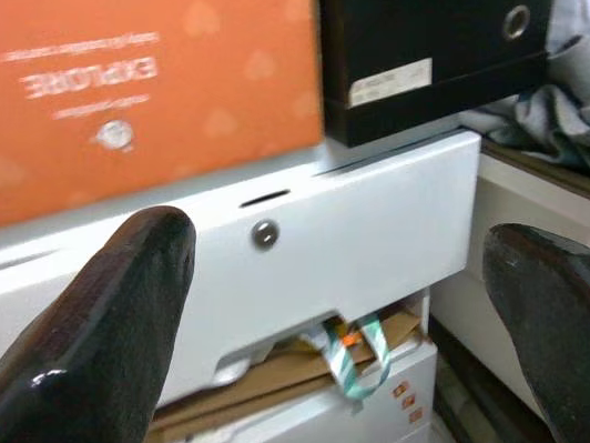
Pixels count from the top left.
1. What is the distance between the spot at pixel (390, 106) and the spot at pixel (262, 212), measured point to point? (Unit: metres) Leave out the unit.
0.130
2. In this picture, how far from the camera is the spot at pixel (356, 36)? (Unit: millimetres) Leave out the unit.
308
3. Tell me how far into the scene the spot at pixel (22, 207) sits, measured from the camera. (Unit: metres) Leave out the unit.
0.282
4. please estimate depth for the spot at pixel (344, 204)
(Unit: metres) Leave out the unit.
0.382
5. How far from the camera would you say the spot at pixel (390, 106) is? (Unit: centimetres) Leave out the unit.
34.7
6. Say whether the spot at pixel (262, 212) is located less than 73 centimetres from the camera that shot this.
Yes
